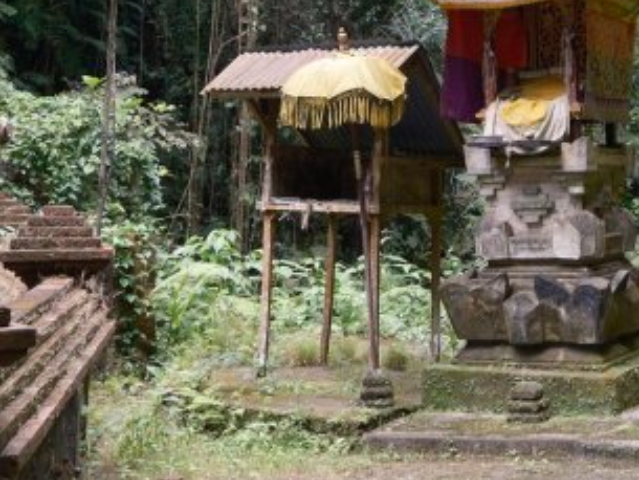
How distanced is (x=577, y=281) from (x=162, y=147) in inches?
253

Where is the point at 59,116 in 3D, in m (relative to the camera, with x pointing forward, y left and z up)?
(10.51, 2.37, 1.18)

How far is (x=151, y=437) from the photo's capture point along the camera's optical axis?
22.7 ft

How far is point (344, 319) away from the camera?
438 inches

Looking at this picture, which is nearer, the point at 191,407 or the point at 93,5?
the point at 191,407

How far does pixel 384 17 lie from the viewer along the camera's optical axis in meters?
14.8

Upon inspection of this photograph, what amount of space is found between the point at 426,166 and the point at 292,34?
6049mm

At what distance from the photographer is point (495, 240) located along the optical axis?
772 centimetres

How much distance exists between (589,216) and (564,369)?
3.61 ft

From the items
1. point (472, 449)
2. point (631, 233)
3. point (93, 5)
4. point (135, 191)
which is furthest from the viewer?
point (93, 5)

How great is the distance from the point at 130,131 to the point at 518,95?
465cm

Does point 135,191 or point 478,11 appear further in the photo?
point 135,191

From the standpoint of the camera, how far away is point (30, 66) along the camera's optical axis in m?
14.6

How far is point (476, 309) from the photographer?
7653mm

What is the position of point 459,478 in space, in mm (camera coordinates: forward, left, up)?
(6051, -804, -1346)

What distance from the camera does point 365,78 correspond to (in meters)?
7.42

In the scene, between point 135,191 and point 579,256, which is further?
point 135,191

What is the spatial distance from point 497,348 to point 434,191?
167 cm

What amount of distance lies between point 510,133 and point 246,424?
2.71 meters

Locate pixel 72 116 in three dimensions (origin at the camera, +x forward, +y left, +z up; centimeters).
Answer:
(1049, 225, 118)

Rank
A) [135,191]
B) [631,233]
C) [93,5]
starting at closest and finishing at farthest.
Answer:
[631,233]
[135,191]
[93,5]

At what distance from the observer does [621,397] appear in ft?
23.2

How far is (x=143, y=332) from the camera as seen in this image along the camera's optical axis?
9.38m
